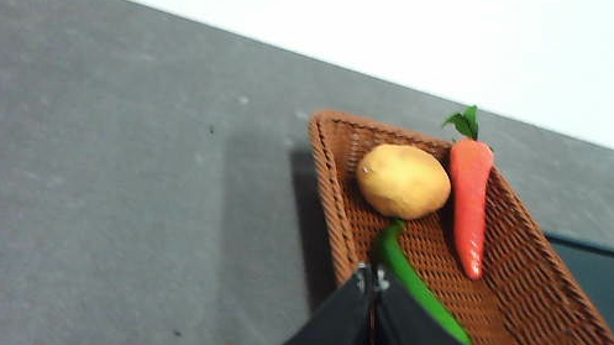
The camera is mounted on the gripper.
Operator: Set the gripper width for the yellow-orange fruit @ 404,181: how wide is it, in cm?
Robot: Measured across, the yellow-orange fruit @ 404,181 comes to 8.1 centimeters.
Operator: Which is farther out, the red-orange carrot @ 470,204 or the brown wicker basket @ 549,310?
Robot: Given the red-orange carrot @ 470,204 and the brown wicker basket @ 549,310, the farther one from the lens is the red-orange carrot.
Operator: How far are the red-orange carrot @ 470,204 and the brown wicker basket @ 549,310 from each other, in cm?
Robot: Taking depth into account, the red-orange carrot @ 470,204 and the brown wicker basket @ 549,310 are 11.1 centimeters apart.
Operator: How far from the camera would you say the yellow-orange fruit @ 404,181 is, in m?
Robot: In this image, the depth of the yellow-orange fruit @ 404,181 is roughly 0.454 meters.
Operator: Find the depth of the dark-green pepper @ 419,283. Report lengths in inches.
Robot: The dark-green pepper @ 419,283 is at a depth of 14.9 inches.
